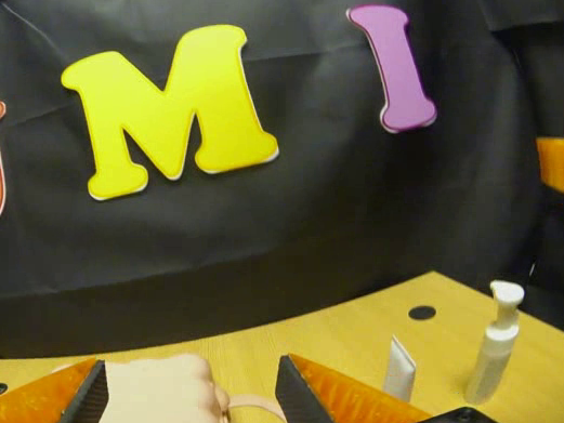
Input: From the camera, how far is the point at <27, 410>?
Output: 0.07 meters
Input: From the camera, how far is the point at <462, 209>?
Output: 0.61 meters
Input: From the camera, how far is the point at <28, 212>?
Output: 0.42 meters
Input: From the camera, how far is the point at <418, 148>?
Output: 0.55 meters
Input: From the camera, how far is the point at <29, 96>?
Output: 0.38 meters
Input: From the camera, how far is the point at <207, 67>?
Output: 0.44 meters
